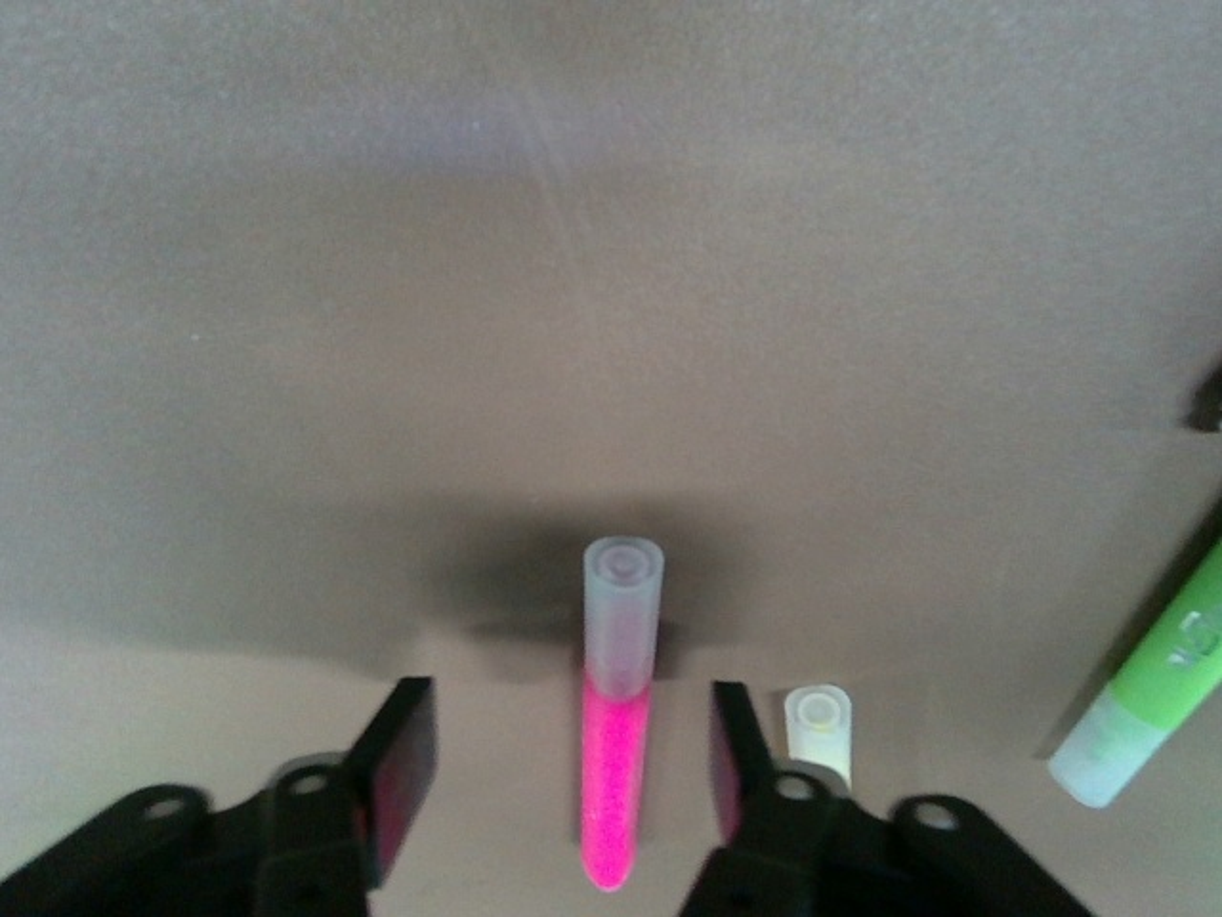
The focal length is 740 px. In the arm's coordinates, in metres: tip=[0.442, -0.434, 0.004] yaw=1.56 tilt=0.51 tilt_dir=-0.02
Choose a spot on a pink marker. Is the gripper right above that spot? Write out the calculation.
Pink marker: pixel (621, 564)
Where the gripper would land: (573, 685)
Gap right in the picture ≈ 0.012 m
Gap up in the picture ≈ 0.046 m
Picture right, in the arm's axes = (cos(yaw), sin(yaw)) = (cos(1.56), sin(1.56)) = (0.011, 1.000)
Picture up, in the arm's axes = (-sin(yaw), cos(yaw)) = (-1.000, 0.011)
Move = gap right × picture right + gap up × picture up = 0.012 × (0.011, 1.000) + 0.046 × (-1.000, 0.011) = (-0.046, 0.013) m
Goal = tip + move = (0.442, -0.434) + (-0.046, 0.013) = (0.396, -0.421) m
Distance to move = √((-0.046)² + 0.013²) = 0.048 m
Lined up (within 0.02 m)? 0.048 ≥ 0.02, so no
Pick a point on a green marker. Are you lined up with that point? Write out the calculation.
Green marker: pixel (1173, 669)
Where the gripper would land: (573, 685)
Gap right in the picture ≈ 0.133 m
Gap up in the picture ≈ 0.014 m
Picture right, in the arm's axes = (cos(yaw), sin(yaw)) = (cos(1.56), sin(1.56)) = (0.011, 1.000)
Picture up, in the arm's axes = (-sin(yaw), cos(yaw)) = (-1.000, 0.011)
Move = gap right × picture right + gap up × picture up = 0.133 × (0.011, 1.000) + 0.014 × (-1.000, 0.011) = (-0.013, 0.133) m
Goal = tip + move = (0.442, -0.434) + (-0.013, 0.133) = (0.429, -0.301) m
Distance to move = √((-0.013)² + 0.133²) = 0.134 m
Lined up (within 0.02 m)? 0.134 ≥ 0.02, so no
